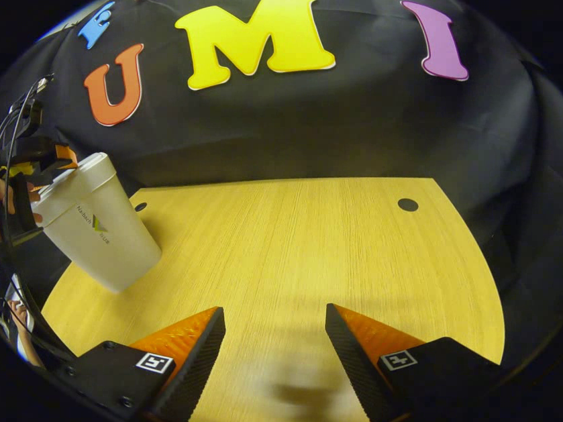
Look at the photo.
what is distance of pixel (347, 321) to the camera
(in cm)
Estimated at 11.4 cm.
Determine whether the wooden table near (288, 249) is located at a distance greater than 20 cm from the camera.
yes
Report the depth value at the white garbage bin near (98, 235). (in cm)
Depth: 30.0 cm.
